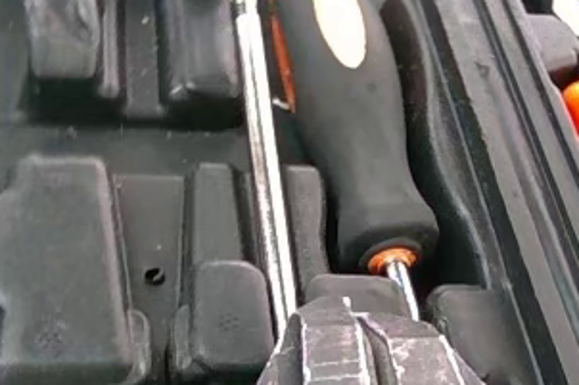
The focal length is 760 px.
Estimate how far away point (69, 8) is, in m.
0.151
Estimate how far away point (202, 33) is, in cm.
16.4
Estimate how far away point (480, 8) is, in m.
0.168
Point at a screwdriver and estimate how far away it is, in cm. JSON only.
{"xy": [330, 35], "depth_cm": 15.6}
